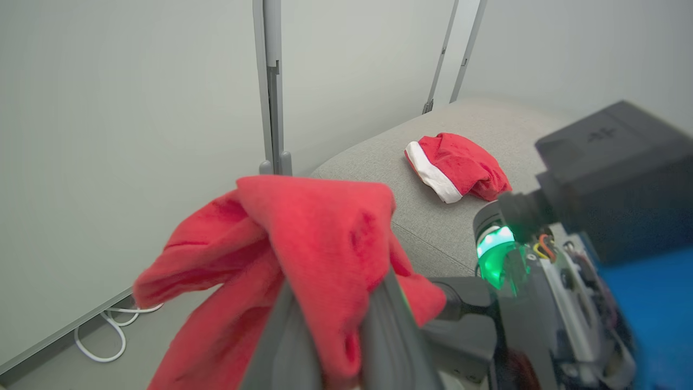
Checking: how far is the point at (367, 110) from my camera right now?

around 1092 millimetres

Measure the straight-line distance from the point at (87, 184) to the point at (172, 46).

around 289 millimetres

So which is further, the point at (460, 17) or the point at (115, 65)?

the point at (460, 17)

Does the gap between the lens and the point at (586, 102) exceed 500 millimetres?

yes

Find the distance between the point at (87, 184) and the camera.

around 448 millimetres

distance from camera to the point at (172, 46)?

around 468 millimetres

